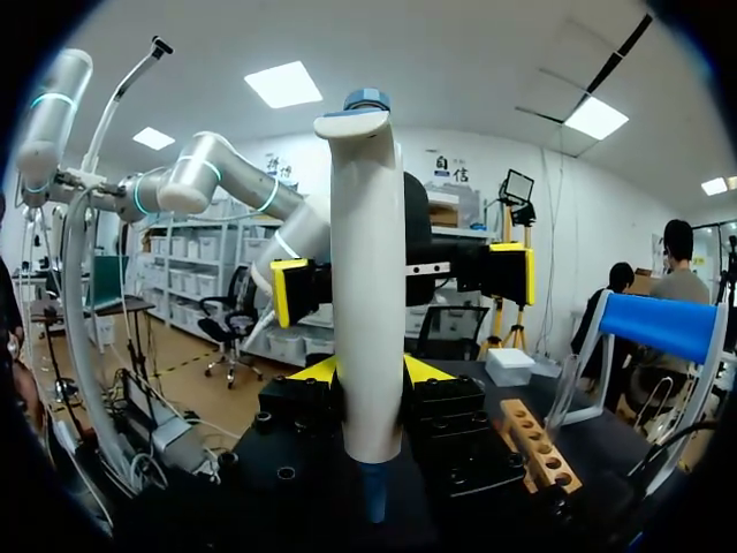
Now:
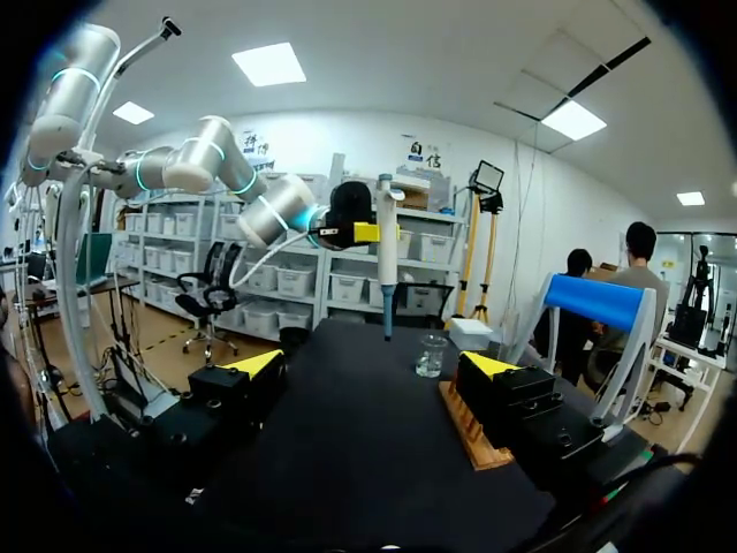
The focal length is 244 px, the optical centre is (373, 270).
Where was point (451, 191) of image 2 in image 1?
[482, 205]
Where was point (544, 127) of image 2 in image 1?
[568, 129]
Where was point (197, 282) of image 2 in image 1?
[222, 306]
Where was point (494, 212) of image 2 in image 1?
[527, 224]
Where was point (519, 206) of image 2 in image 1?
[552, 216]
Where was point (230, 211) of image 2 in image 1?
[255, 235]
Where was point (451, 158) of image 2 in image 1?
[479, 170]
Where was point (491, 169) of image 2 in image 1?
[520, 179]
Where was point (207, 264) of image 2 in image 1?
[231, 288]
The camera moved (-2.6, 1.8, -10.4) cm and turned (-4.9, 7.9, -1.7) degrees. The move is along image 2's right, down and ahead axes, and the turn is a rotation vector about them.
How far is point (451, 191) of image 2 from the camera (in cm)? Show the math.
In image 1: (482, 205)
Lens distortion: too large to triangulate
Estimated depth ≈ 244.1 cm
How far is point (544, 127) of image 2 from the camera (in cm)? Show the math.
In image 1: (568, 129)
Lens distortion: too large to triangulate
Estimated depth ≈ 184.8 cm
